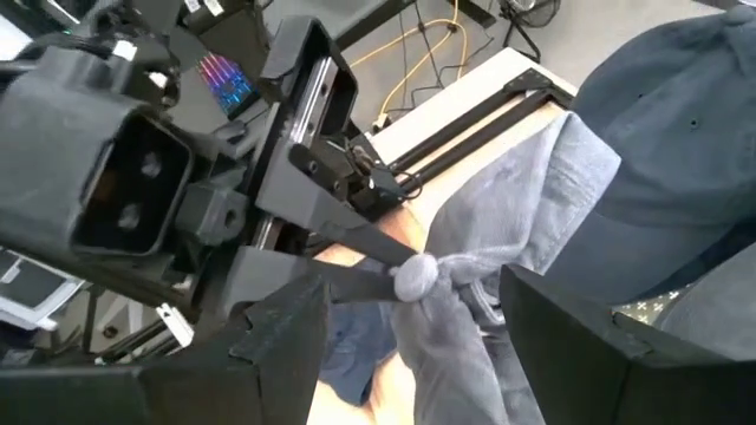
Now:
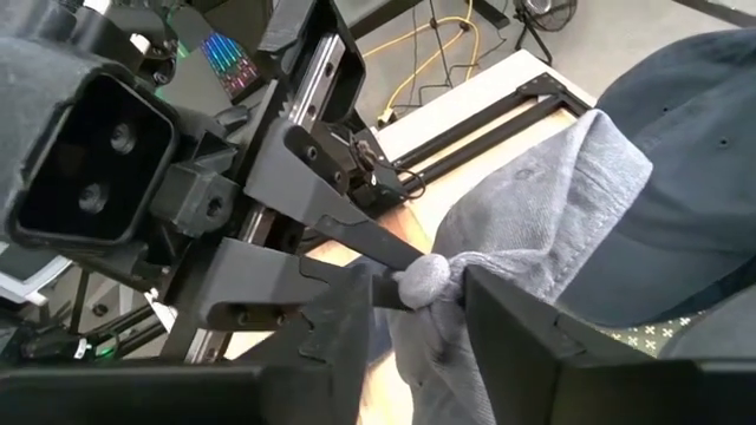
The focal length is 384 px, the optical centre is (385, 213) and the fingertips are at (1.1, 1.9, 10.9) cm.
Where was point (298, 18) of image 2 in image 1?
[295, 48]
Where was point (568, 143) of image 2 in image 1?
[542, 144]
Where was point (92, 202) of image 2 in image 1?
[128, 220]
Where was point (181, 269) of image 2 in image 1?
[204, 274]
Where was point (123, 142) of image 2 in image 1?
[151, 167]
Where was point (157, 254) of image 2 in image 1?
[182, 262]
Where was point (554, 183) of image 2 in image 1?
[529, 183]
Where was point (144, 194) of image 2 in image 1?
[168, 211]
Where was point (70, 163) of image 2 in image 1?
[103, 189]
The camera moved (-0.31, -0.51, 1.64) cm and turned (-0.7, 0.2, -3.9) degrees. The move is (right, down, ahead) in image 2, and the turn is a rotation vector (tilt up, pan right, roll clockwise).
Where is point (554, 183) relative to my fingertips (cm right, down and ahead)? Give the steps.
In image 1: (529, 183)
Lens distortion: small
Corrected for the turn = (529, 183) rotated by (0.7, -0.2, 3.9) degrees = (529, 188)
Disparity in x = 529 − 554 = -25 px
Pixels from centre = 529 − 385 = 144 px
Depth = (focal length × move right − pixels from centre × move ahead) / disparity = (384 × (-0.31) − 144 × 1.64) / (-25) = (-119.04 − 236.16) / (-25) = -355.2 / (-25) = 14.2 cm
Right of the camera = (x − centre x) × depth / focal length = (554 − 385) × 14.2 / 384 = 6.2 cm
Down from the camera = (y − centre y) × depth / focal length = (183 − 213) × 14.2 / 384 = -1.1 cm
Offset = (right, down, depth) − fingertips = (6.2, -1.1, 14.2) − (1.1, 1.9, 10.9) = (5.1, -3.0, 3.3) cm
Would the fingertips close on that exact spot? no
